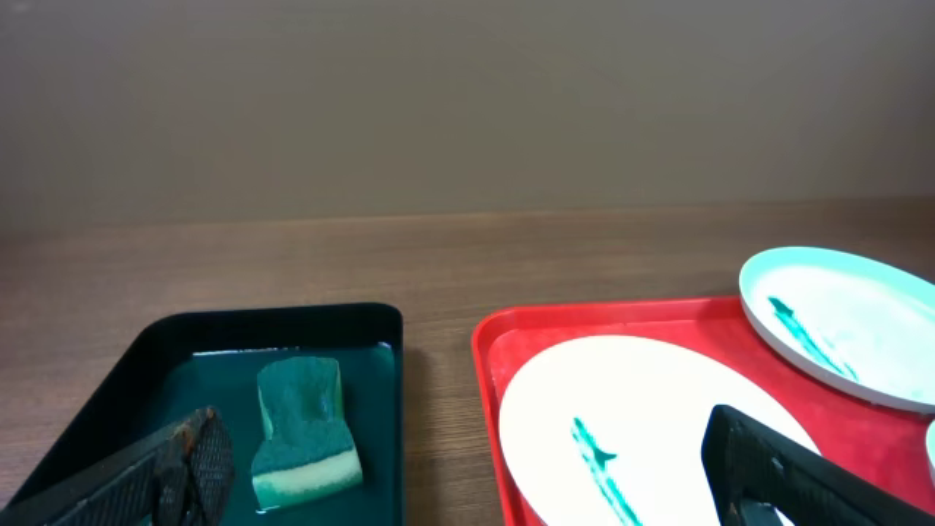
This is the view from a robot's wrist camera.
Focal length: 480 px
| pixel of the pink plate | not found |
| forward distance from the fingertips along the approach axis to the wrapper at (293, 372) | not found |
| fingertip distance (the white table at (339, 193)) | not in the image |
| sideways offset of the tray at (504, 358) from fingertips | right: 3 cm |
